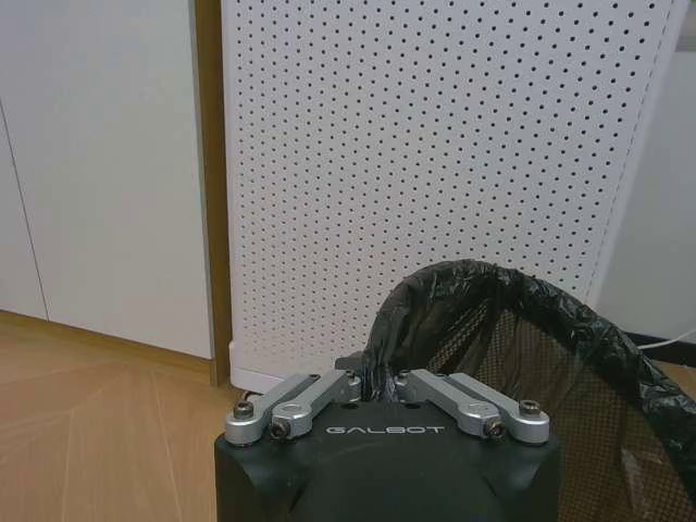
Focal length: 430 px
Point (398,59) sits 52 cm from the camera.
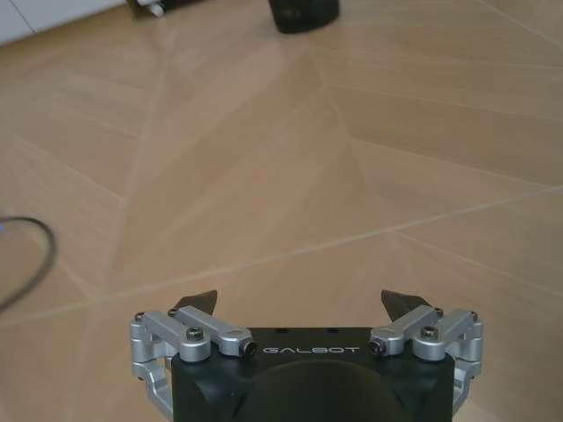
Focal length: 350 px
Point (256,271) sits 45 cm from the camera.
